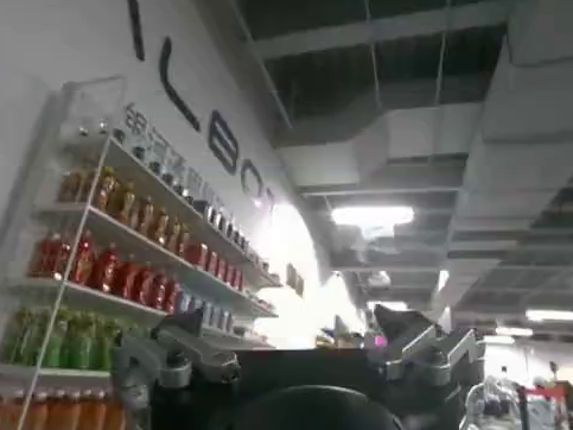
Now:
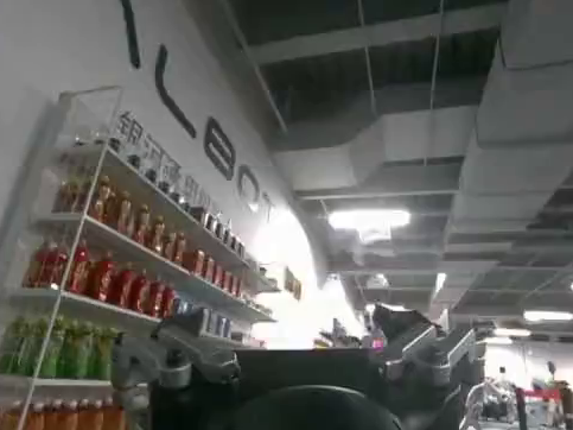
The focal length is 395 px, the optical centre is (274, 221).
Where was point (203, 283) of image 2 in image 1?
[206, 276]
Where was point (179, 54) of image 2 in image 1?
[184, 46]
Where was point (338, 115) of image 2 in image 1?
[343, 111]
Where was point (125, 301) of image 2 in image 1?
[128, 292]
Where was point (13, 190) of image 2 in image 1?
[17, 180]
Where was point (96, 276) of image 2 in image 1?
[99, 267]
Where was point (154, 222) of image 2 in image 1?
[158, 214]
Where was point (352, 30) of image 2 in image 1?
[358, 25]
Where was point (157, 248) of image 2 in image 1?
[160, 241]
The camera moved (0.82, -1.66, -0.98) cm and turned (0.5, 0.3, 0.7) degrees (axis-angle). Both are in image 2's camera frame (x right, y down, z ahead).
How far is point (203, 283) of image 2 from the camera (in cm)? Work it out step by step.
Match in image 1: (206, 276)
Lens distortion: small
Corrected for the turn = (206, 276) rotated by (-0.5, -0.3, -0.7) degrees = (204, 280)
Parallax in y = 280 - 283 = -3 px, too small to triangulate
Depth ~ 249.9 cm
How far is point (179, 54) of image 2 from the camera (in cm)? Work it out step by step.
Match in image 1: (184, 46)
Lens distortion: small
Corrected for the turn = (184, 46) rotated by (-0.5, -0.3, -0.7) degrees = (180, 51)
Parallax in y = 51 - 54 = -3 px, too small to triangulate
Depth ~ 303.2 cm
